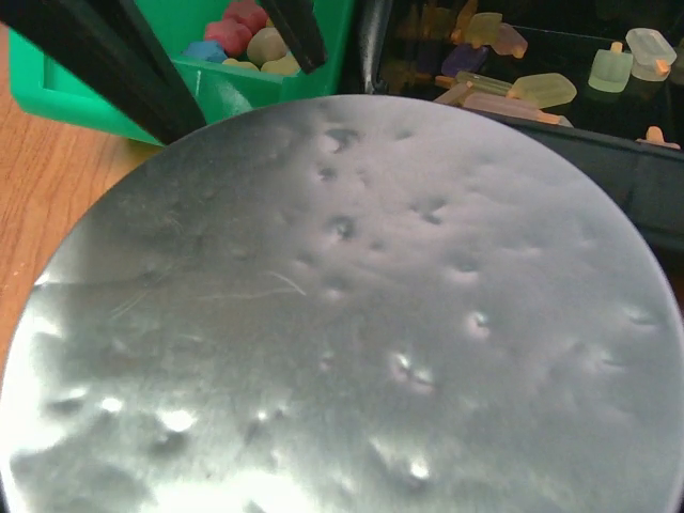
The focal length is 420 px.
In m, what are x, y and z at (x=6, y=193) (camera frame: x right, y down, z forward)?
(-0.131, -0.024, 0.161)

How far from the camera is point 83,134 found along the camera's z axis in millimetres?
183

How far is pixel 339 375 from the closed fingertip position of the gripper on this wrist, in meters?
0.053

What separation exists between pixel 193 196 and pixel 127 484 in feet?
0.135

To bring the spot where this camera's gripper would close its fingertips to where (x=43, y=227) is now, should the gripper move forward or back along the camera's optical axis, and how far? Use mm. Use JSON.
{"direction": "forward", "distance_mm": 54}

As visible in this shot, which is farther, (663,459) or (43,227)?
(43,227)

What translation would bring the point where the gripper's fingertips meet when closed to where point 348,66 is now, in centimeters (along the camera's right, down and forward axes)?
(0.1, -8.4, 1.6)

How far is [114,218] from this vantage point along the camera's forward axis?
6.4cm

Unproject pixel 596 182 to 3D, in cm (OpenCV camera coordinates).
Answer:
(6.3, -1.8, 10.2)

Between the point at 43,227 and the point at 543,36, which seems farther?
the point at 543,36

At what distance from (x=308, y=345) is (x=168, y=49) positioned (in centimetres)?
18.8

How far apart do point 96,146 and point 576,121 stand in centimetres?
20.1

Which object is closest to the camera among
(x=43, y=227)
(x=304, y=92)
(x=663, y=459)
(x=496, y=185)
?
(x=663, y=459)

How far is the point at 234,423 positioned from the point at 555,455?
3.2cm

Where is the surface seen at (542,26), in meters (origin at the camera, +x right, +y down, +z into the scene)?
(0.104, -0.120, 0.216)

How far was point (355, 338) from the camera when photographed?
1.93 inches

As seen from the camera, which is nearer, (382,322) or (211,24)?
(382,322)

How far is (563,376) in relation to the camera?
0.044 meters

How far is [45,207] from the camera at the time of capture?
0.156 m

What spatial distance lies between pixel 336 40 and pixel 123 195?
0.071 m

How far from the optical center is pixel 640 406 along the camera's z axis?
42 millimetres

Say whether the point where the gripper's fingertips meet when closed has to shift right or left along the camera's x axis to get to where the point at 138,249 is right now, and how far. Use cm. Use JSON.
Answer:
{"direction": "left", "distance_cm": 3.1}

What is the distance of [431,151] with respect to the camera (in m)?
0.067

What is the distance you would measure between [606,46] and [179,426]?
9.89 inches

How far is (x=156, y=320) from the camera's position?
0.053 metres

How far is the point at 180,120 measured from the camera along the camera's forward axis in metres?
0.085

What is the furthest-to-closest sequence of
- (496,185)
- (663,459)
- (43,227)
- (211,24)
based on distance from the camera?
(211,24) → (43,227) → (496,185) → (663,459)
